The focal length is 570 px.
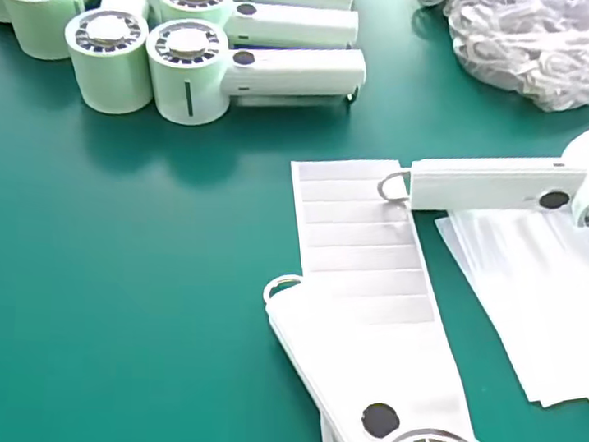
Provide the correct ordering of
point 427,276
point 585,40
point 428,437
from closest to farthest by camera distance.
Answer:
point 428,437
point 427,276
point 585,40

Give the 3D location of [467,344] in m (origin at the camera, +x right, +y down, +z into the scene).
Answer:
(0.113, 0.080, 0.370)

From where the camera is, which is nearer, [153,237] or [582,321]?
[582,321]

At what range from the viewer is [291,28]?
0.505 meters

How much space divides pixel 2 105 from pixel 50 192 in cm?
10.2

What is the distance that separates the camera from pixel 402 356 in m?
0.359

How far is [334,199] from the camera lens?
43.8 centimetres

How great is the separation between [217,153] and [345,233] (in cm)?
13.4

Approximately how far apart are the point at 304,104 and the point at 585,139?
0.225 meters

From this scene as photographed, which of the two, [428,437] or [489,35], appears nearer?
[428,437]

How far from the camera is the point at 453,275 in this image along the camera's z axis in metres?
0.402

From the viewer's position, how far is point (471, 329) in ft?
1.238

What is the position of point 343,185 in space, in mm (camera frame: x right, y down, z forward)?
(39, -28, 446)

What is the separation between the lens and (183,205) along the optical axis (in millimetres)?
463

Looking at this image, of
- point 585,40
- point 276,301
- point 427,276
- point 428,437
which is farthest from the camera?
point 585,40

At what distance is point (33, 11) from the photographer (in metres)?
0.480

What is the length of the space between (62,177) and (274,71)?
0.620 ft

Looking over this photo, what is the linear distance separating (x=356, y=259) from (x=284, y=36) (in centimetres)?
22.1

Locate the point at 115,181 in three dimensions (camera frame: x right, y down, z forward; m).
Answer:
(-0.143, -0.032, 0.453)

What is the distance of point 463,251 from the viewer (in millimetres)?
414

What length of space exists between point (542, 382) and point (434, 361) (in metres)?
0.067

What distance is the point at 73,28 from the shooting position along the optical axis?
0.443 meters
